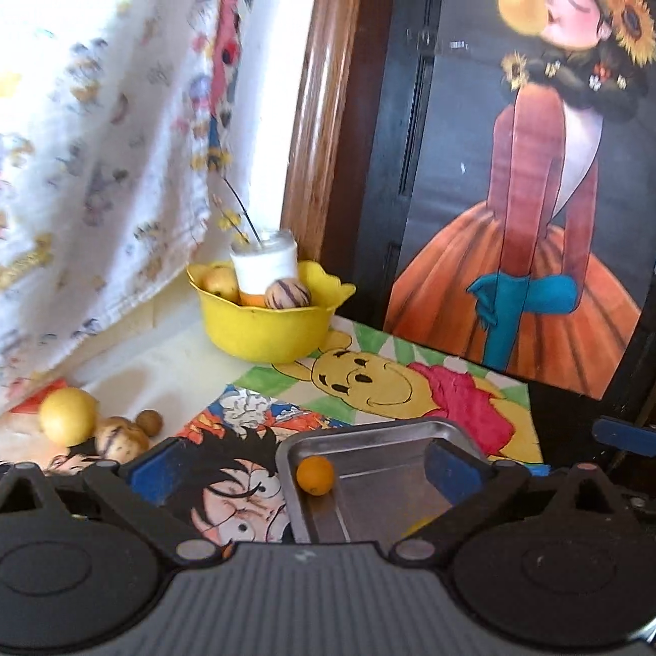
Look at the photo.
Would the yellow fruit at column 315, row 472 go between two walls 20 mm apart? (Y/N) N
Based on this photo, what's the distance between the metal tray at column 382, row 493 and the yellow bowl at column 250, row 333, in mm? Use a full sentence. In the real scene, the metal tray at column 382, row 493 and the yellow bowl at column 250, row 333 are separated by 236 mm, point to point.
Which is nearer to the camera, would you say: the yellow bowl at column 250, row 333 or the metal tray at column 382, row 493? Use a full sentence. Of the yellow bowl at column 250, row 333 and the metal tray at column 382, row 493, the lower depth value goes to the metal tray.
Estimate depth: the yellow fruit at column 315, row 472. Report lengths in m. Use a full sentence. The range from the camera to the yellow fruit at column 315, row 472 is 0.305 m.
